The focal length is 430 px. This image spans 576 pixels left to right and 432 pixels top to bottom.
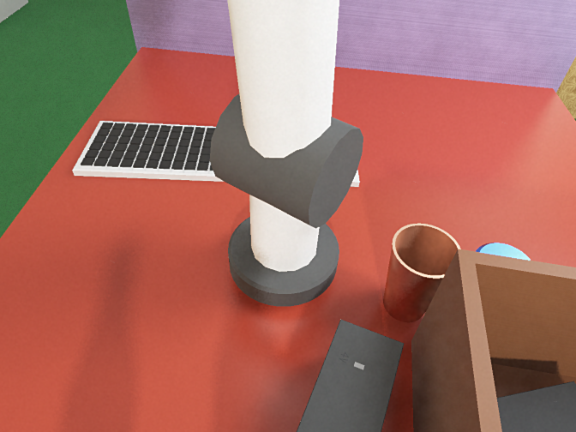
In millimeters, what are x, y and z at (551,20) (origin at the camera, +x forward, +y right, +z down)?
(840, 543, -404)

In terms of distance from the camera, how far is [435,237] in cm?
47.9

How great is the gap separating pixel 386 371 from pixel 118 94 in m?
0.712

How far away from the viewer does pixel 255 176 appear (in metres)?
0.405

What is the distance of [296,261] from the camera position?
504 mm

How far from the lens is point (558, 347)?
42.7 centimetres

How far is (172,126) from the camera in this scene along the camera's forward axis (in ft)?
2.432

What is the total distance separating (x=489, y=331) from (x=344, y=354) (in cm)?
16.0

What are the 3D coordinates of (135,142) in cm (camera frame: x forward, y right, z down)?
(70.6, -24.5, -11.8)

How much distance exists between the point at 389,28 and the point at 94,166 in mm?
639

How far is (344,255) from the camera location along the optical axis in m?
0.580

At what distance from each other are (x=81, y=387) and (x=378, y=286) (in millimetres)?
350

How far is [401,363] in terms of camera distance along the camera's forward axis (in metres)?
0.473

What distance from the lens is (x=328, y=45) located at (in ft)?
1.048

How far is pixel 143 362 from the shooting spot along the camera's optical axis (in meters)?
0.469

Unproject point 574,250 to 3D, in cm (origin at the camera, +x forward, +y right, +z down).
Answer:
(59.9, 42.4, 5.1)

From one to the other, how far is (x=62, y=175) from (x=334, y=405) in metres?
0.536

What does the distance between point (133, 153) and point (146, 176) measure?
5.1 cm
